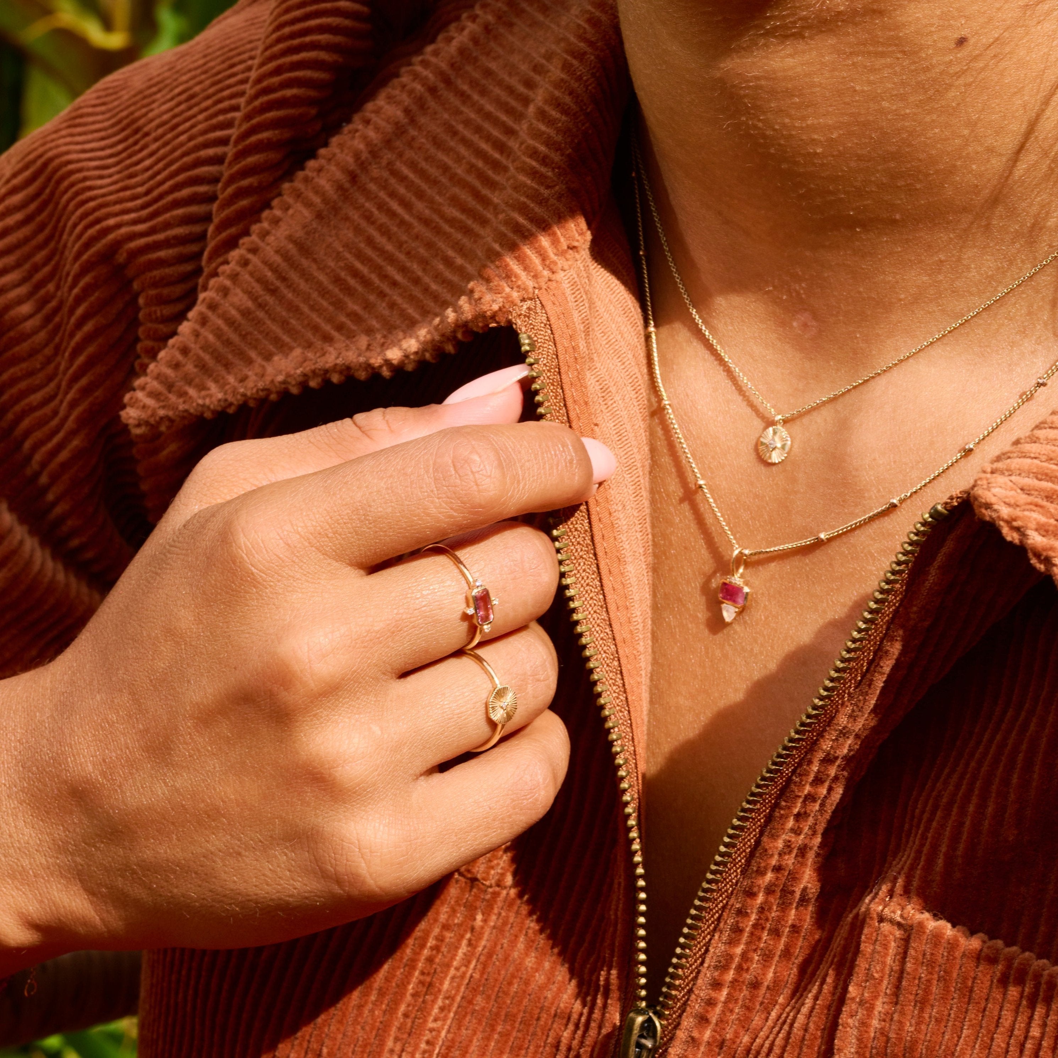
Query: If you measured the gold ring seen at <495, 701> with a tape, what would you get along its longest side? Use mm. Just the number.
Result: 18
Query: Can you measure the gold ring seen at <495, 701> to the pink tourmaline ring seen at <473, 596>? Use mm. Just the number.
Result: 21
